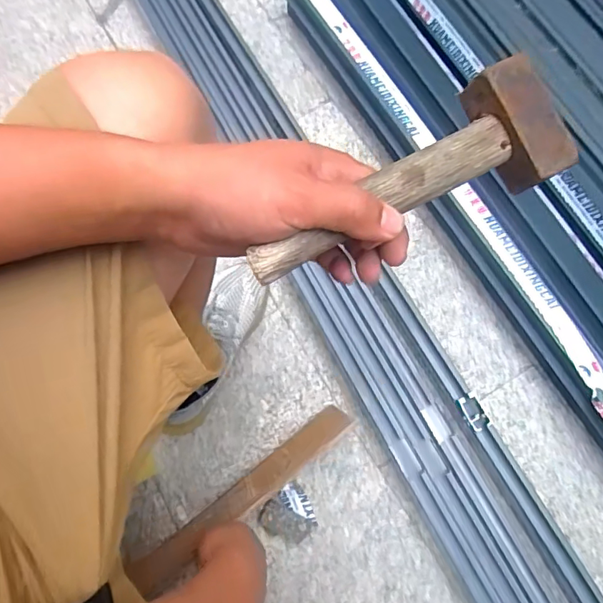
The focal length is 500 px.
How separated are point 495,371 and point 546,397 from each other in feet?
0.282

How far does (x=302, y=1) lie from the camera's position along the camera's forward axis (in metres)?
0.945

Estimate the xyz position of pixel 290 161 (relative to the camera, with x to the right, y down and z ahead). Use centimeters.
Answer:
(-0.6, -7.7, 27.4)

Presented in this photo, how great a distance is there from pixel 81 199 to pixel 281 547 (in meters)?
0.621

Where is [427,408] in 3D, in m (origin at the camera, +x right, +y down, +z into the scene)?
(0.188, 0.159, 0.747)

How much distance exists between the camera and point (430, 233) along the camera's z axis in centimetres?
86.9

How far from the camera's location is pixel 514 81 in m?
0.315

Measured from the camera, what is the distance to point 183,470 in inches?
30.17

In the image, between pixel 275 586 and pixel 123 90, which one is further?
pixel 275 586

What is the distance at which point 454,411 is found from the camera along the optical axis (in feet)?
2.560

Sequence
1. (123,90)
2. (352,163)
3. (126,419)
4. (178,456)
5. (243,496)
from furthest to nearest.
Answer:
(178,456) → (243,496) → (126,419) → (123,90) → (352,163)

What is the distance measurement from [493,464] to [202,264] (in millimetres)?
533

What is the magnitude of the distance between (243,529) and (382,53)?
3.046 feet

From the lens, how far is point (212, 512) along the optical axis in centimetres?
69.1

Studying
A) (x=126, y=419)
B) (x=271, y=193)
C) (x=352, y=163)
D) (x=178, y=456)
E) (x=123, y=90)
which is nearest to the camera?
(x=271, y=193)

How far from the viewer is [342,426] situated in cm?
71.7

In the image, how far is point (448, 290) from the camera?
2.784ft

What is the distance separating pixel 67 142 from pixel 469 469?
26.54 inches

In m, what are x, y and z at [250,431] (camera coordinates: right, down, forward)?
(-0.080, 0.203, 0.783)

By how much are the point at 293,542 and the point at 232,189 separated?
610 millimetres

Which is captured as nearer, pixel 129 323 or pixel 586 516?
pixel 129 323

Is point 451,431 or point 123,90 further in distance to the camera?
point 451,431

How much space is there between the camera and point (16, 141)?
0.278 metres
